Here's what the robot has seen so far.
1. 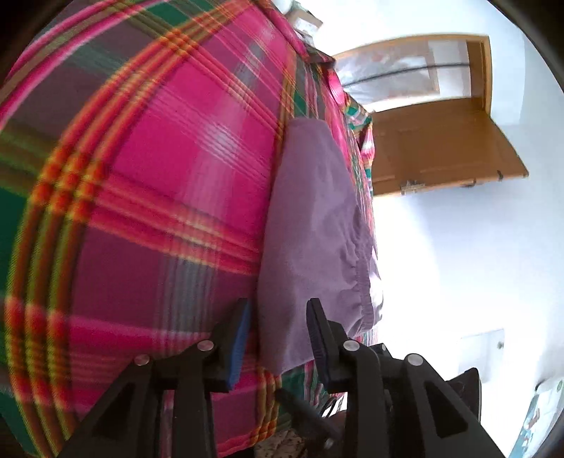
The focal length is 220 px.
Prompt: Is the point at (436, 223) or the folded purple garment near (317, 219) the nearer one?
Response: Between the point at (436, 223) and the folded purple garment near (317, 219), the one that comes first in depth is the folded purple garment near (317, 219).

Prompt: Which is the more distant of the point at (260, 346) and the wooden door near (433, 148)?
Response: Between the point at (260, 346) and the wooden door near (433, 148), the one lying at greater depth is the wooden door near (433, 148).

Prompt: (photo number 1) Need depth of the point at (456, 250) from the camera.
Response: The photo places the point at (456, 250) at a depth of 1.22 metres.

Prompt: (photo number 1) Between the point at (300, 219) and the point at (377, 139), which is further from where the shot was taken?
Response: When the point at (377, 139) and the point at (300, 219) are compared by camera distance, the farther is the point at (377, 139).

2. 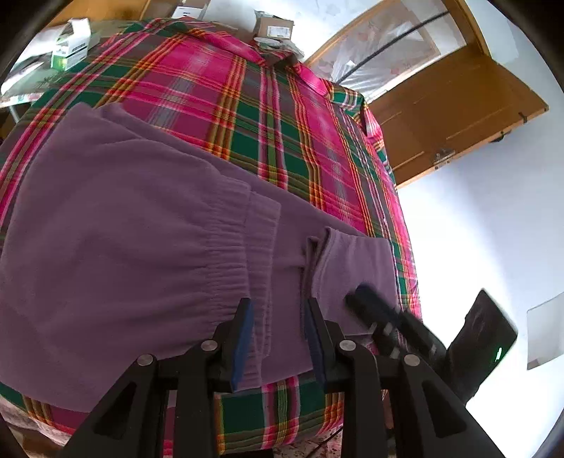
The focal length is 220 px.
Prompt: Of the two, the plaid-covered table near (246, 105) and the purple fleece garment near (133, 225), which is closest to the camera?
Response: Between the plaid-covered table near (246, 105) and the purple fleece garment near (133, 225), the one more in the foreground is the purple fleece garment.

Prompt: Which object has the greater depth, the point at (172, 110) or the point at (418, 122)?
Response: Comparing how far the point at (172, 110) and the point at (418, 122) are from the camera, the farther is the point at (418, 122).

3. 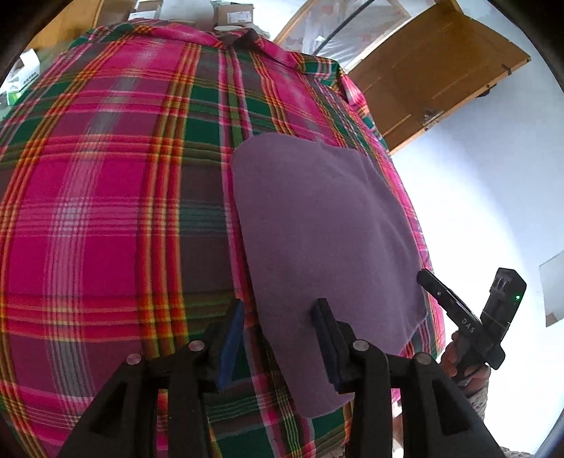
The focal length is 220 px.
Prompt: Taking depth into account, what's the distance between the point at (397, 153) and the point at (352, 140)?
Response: Going straight from the point at (397, 153) to the point at (352, 140) covers 1.34 metres.

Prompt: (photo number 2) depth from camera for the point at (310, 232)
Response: The distance from the camera to the point at (310, 232) is 0.24 metres.

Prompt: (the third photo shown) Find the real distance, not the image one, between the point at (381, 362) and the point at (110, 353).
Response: The segment joining the point at (381, 362) and the point at (110, 353) has a length of 0.16 metres.

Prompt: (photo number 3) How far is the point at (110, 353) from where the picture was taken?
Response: The z-distance from the camera to the point at (110, 353) is 0.10 metres.

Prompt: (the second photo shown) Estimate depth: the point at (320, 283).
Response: The point at (320, 283) lies at roughly 0.22 metres from the camera.

